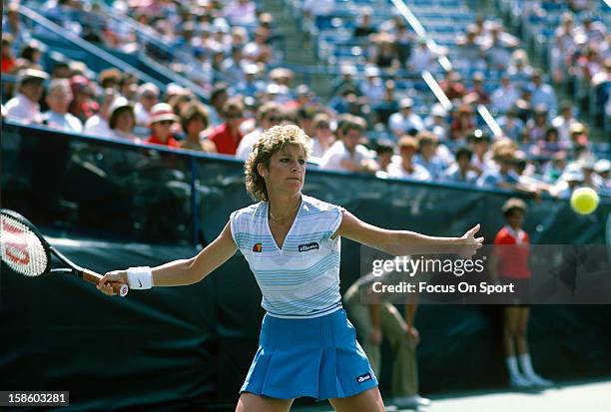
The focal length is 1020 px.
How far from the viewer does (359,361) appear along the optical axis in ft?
14.5

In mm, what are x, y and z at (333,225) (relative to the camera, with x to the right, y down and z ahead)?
(123, 87, 4438)

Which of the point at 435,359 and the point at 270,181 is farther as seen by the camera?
the point at 435,359

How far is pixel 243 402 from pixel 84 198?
3430mm

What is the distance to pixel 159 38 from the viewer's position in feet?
49.8

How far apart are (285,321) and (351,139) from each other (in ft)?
14.7

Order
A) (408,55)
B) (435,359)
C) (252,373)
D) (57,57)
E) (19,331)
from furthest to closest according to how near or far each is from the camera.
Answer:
(408,55)
(57,57)
(435,359)
(19,331)
(252,373)

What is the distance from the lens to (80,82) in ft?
31.9

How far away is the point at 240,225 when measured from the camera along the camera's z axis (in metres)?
4.55

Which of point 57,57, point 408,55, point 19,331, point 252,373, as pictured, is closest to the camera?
point 252,373

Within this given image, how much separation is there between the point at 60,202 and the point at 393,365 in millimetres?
3077

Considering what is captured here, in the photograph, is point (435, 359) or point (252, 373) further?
point (435, 359)

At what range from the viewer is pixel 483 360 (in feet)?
30.0

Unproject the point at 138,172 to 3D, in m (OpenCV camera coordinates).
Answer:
(-1.23, -0.25, 7.55)

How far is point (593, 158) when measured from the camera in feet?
44.0

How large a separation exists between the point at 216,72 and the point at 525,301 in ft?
22.8

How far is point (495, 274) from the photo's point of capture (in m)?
8.78

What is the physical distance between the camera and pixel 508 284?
8.88 meters

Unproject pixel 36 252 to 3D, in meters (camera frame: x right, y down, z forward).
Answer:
(-1.33, 0.23, 5.04)

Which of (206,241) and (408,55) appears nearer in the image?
(206,241)

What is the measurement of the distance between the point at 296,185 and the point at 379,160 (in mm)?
5005

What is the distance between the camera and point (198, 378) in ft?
24.9

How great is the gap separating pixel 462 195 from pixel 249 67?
5.87 meters
